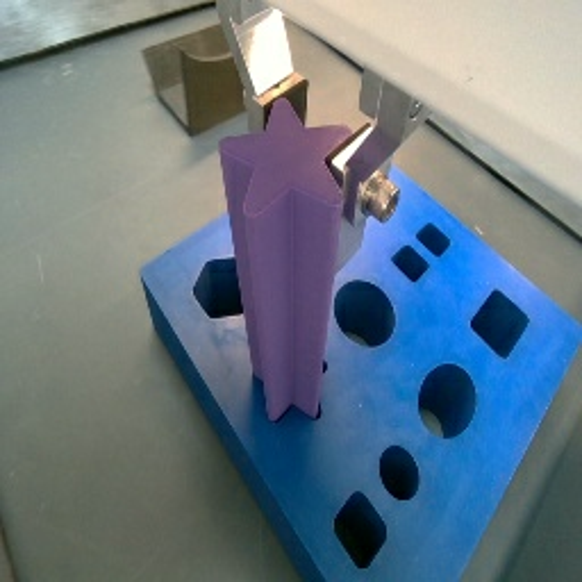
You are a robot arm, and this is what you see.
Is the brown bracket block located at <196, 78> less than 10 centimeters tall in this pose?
yes

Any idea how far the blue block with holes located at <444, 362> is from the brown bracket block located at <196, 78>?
~32.3 centimeters

